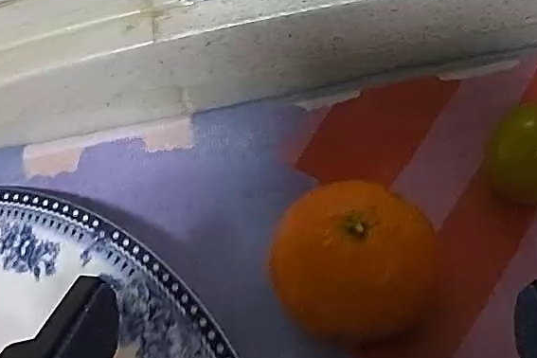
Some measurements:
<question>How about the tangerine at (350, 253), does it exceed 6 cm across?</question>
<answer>Nope.</answer>
